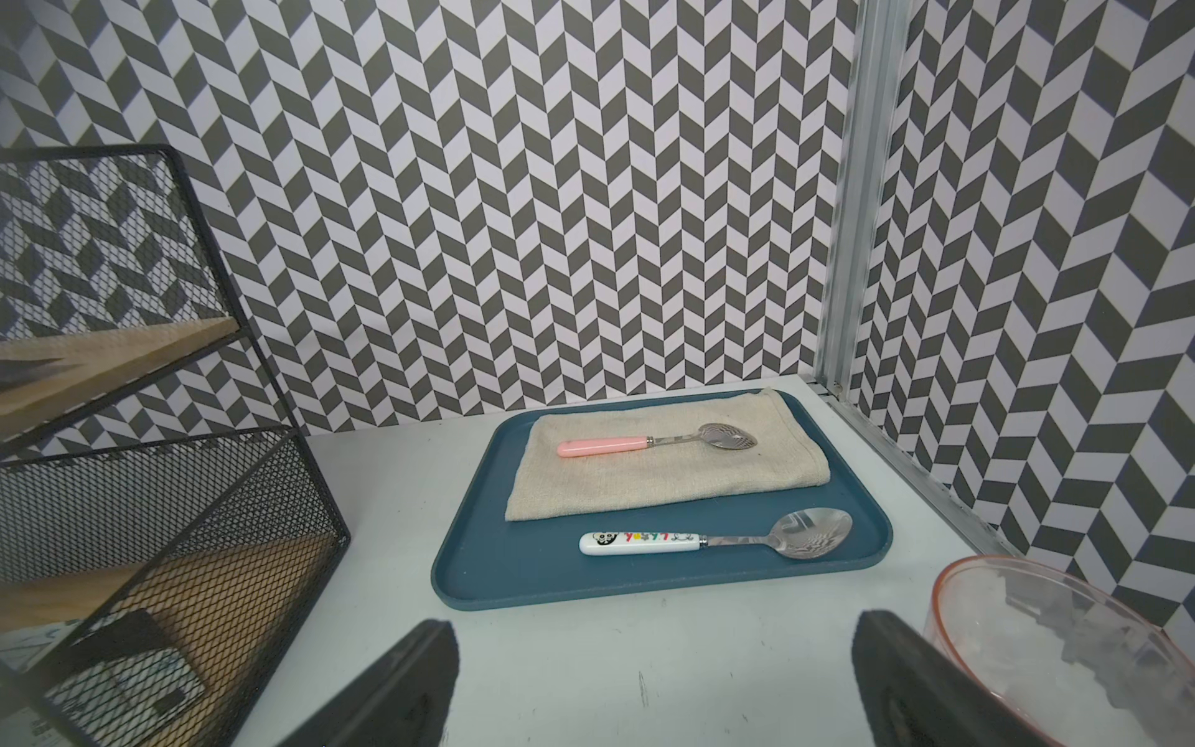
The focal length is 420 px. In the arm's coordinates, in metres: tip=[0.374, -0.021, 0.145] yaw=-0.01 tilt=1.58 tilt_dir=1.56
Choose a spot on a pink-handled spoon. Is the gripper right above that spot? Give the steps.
Pink-handled spoon: pixel (602, 446)
Going straight down, the gripper lands: below the image
Gap right in the image ≈ -0.025 m
Gap up in the image ≈ 0.261 m
Image right, in the arm's axes = (cos(yaw), sin(yaw)) = (cos(-0.01), sin(-0.01)) = (1.000, -0.010)
Image up, in the arm's axes = (-sin(yaw), cos(yaw)) = (0.010, 1.000)
Move = gap right × image right + gap up × image up = -0.025 × (1.000, -0.010) + 0.261 × (0.010, 1.000) = (-0.022, 0.261) m
New position = tip + move = (0.374, -0.021) + (-0.022, 0.261) = (0.352, 0.240) m
Distance to move = √((-0.022)² + 0.261²) = 0.262 m
Lined up (within 0.02 m)? 0.262 ≥ 0.02, so no
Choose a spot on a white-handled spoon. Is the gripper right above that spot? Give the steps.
White-handled spoon: pixel (639, 543)
Going straight down, the gripper lands: below the image
Gap right in the image ≈ 0.003 m
Gap up in the image ≈ 0.153 m
Image right, in the arm's axes = (cos(yaw), sin(yaw)) = (cos(-0.01), sin(-0.01)) = (1.000, -0.010)
Image up, in the arm's axes = (-sin(yaw), cos(yaw)) = (0.010, 1.000)
Move = gap right × image right + gap up × image up = 0.003 × (1.000, -0.010) + 0.153 × (0.010, 1.000) = (0.005, 0.153) m
New position = tip + move = (0.374, -0.021) + (0.005, 0.153) = (0.379, 0.132) m
Distance to move = √(0.005² + 0.153²) = 0.153 m
Lined up (within 0.02 m)? 0.153 ≥ 0.02, so no
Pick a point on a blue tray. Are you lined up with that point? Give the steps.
Blue tray: pixel (518, 568)
Going straight down, the gripper lands: below the image
Gap right in the image ≈ -0.080 m
Gap up in the image ≈ 0.144 m
Image right, in the arm's axes = (cos(yaw), sin(yaw)) = (cos(-0.01), sin(-0.01)) = (1.000, -0.010)
Image up, in the arm's axes = (-sin(yaw), cos(yaw)) = (0.010, 1.000)
Move = gap right × image right + gap up × image up = -0.080 × (1.000, -0.010) + 0.144 × (0.010, 1.000) = (-0.079, 0.145) m
New position = tip + move = (0.374, -0.021) + (-0.079, 0.145) = (0.295, 0.124) m
Distance to move = √((-0.079)² + 0.145²) = 0.165 m
Lined up (within 0.02 m)? 0.165 ≥ 0.02, so no
